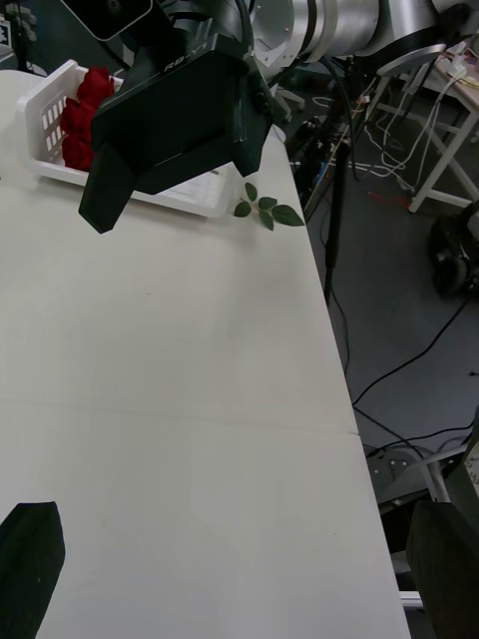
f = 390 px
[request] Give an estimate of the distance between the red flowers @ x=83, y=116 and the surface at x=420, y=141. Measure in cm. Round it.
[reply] about 355cm
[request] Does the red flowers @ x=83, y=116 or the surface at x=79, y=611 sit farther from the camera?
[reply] the red flowers @ x=83, y=116
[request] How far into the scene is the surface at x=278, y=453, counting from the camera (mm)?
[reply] about 463mm
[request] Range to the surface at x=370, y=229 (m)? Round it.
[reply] about 2.44m
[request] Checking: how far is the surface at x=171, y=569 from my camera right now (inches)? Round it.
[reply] about 14in
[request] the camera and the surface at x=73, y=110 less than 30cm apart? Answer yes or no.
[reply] no
